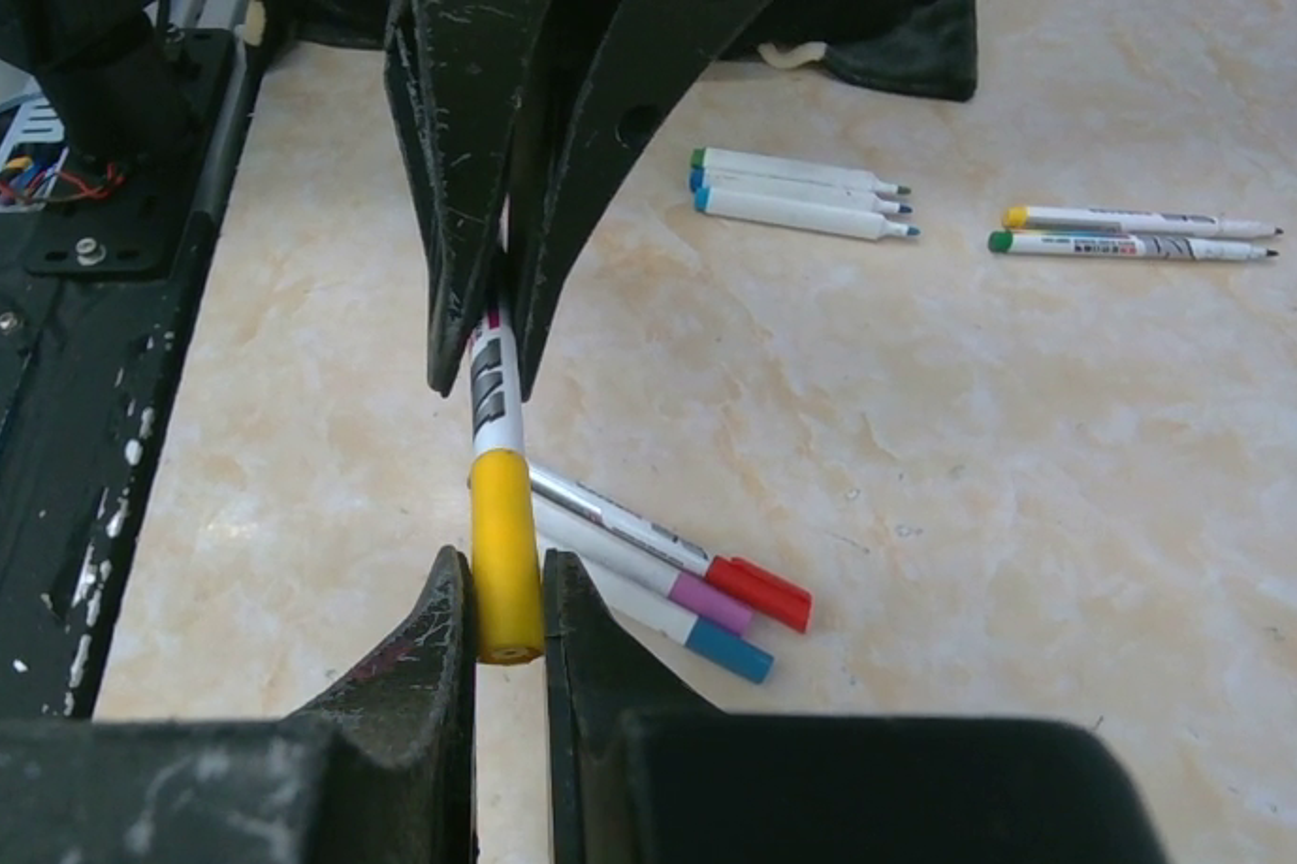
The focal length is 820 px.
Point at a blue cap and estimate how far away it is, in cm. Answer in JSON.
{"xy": [716, 644], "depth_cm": 29.3}
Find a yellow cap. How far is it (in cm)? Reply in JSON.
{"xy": [505, 573], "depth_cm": 13.3}
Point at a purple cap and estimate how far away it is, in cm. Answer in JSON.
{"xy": [695, 593], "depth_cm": 30.1}
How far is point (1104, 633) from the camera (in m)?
0.301
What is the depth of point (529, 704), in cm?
29.2
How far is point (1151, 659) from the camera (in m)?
0.296
